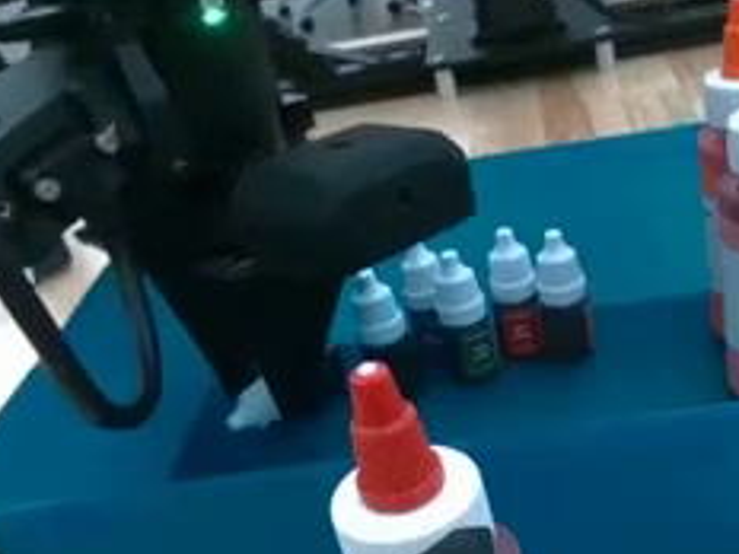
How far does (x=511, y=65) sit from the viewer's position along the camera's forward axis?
0.712 metres

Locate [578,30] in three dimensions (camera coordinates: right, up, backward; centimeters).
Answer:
(14.2, 16.6, -70.6)

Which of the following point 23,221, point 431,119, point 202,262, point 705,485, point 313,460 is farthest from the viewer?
point 431,119

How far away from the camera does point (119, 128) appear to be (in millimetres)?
305

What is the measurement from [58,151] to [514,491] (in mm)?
149

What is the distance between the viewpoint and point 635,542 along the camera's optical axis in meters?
0.249

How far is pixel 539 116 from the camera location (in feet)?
2.112

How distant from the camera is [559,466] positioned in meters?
0.235

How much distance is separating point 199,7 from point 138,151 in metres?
0.043

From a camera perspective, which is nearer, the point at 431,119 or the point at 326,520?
the point at 326,520

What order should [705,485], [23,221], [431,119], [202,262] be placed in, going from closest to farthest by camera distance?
[705,485], [23,221], [202,262], [431,119]

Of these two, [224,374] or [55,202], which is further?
[224,374]

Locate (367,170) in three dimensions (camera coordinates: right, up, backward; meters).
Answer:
(0.001, 0.028, -0.289)

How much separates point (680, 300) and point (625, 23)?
0.359 meters

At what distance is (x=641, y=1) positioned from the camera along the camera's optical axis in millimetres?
745

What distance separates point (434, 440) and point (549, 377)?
0.050 m

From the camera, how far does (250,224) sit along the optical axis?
0.300 metres

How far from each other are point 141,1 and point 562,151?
0.508ft

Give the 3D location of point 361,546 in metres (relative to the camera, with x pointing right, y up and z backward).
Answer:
(-0.001, -0.046, -0.175)

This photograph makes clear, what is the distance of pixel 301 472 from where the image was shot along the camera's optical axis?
24.1cm

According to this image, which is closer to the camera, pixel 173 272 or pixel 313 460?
pixel 173 272

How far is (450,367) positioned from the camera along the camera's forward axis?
0.388 m

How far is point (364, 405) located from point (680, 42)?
0.601m
